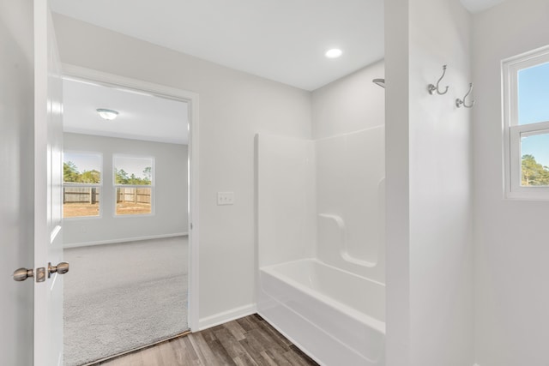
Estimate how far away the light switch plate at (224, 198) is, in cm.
236.5
